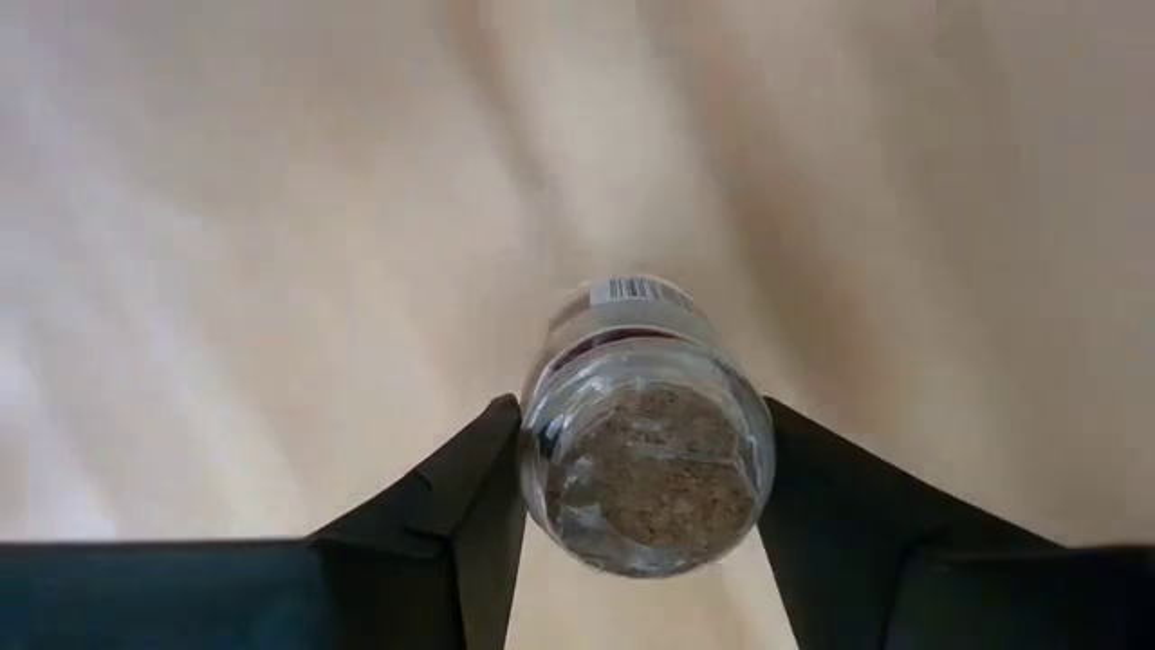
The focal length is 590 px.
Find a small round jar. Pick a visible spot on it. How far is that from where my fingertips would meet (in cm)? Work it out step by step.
Where the fingertips would meet: pixel (636, 433), depth ≈ 11.0 cm
Small round jar: pixel (645, 434), depth ≈ 8.2 cm
Ahead = object depth - fingertip depth = 8.2 - 11.0 = -2.8 cm
Right of the fingertips ≈ -0.1 cm
Down from the fingertips ≈ -0.5 cm
Distance = √(ahead² + right² + down²) = √((-2.8)² + (-0.1)² + (-0.5)²) = 2.8 cm
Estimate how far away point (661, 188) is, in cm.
16.0
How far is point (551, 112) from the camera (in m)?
0.161
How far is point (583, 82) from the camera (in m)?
0.158
